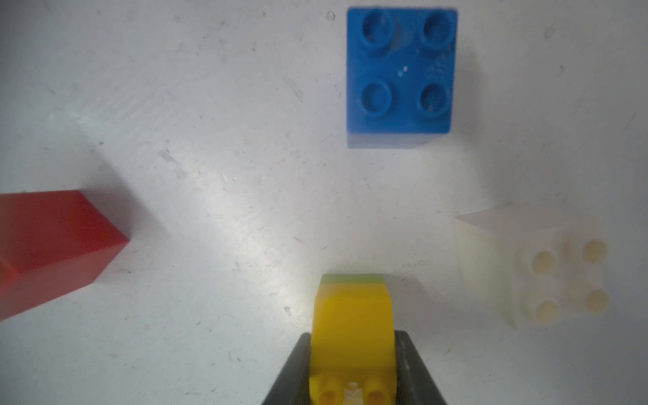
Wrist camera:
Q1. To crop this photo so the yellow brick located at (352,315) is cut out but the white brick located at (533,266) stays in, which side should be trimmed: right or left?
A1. Left.

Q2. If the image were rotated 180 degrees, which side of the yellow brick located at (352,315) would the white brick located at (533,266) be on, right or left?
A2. Left.

